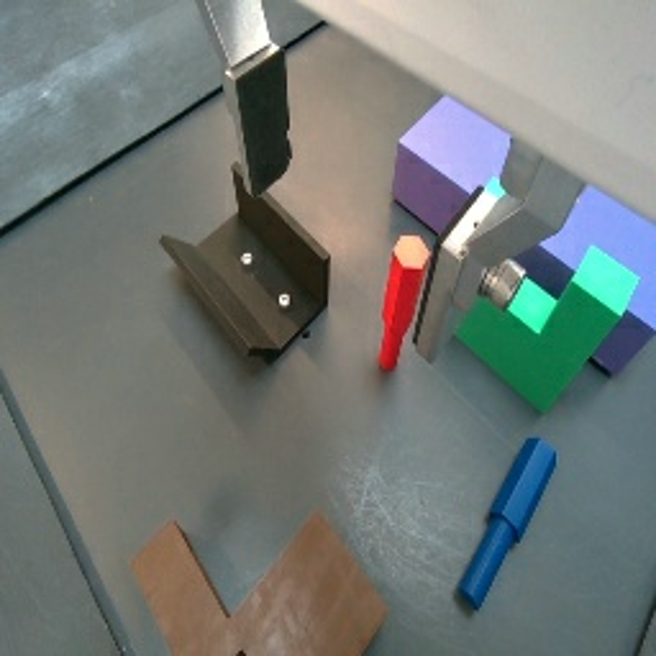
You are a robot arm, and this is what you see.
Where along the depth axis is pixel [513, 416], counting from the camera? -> 30.8 cm
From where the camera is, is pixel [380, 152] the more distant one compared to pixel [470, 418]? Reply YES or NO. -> YES
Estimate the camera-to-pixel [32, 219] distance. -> 39.7 cm
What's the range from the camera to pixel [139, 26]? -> 44.0 cm
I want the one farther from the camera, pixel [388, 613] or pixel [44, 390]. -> Pixel [44, 390]
